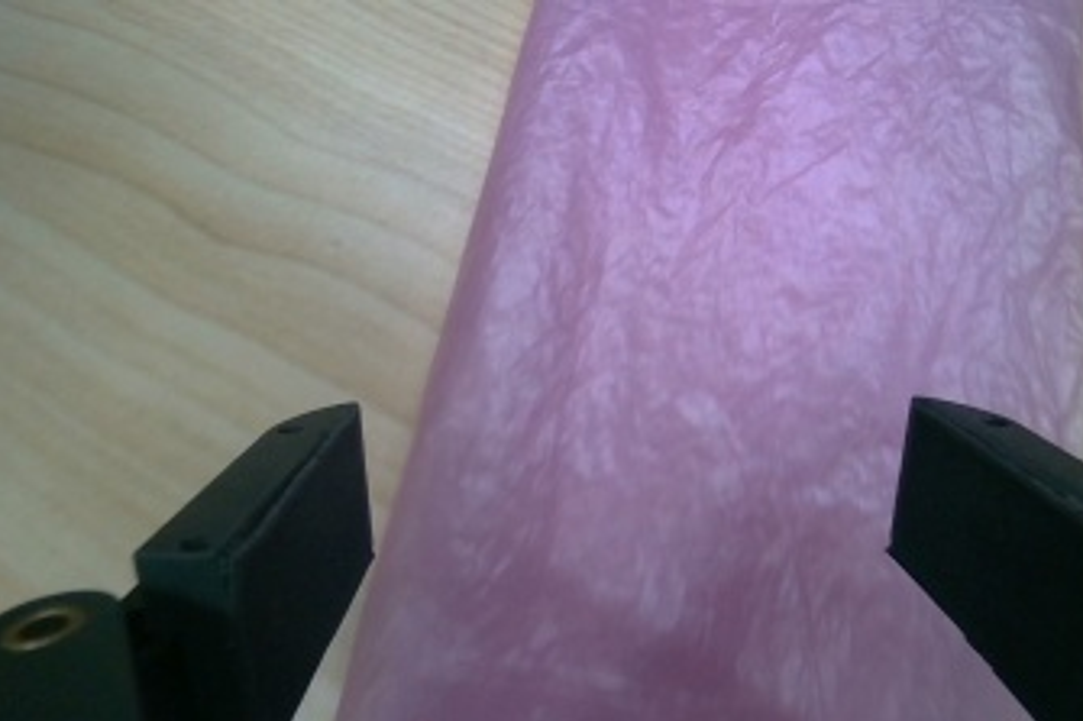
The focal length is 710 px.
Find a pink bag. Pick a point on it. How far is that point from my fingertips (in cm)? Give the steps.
Where the fingertips would meet: pixel (629, 428), depth ~ 11.2 cm
Pink bag: pixel (764, 373), depth ~ 12.0 cm
Forward = object depth - fingertip depth = 12.0 - 11.2 = 0.8 cm
Right of the fingertips ~ 2.4 cm
Down from the fingertips ~ -0.9 cm
Total distance = sqrt(forward**2 + right**2 + down**2) = sqrt(0.8**2 + 2.4**2 + (-0.9)**2) = 2.7 cm
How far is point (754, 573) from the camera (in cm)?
10.5
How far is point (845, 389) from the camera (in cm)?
11.9
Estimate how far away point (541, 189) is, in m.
0.15
